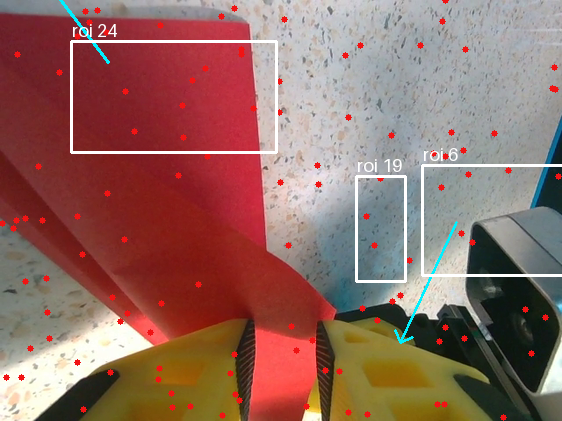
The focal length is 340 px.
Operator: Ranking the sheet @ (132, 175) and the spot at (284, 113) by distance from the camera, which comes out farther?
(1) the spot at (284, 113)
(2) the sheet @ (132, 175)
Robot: 1
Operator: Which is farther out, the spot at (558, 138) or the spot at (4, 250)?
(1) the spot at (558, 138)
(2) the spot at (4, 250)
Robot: 1
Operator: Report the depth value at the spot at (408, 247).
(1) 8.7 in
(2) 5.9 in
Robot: 1
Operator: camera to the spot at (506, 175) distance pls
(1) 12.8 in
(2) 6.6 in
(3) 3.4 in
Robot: 1
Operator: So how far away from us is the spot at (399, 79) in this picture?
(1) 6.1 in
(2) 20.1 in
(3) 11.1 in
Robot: 1
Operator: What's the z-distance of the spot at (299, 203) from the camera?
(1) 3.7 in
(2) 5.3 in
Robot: 2
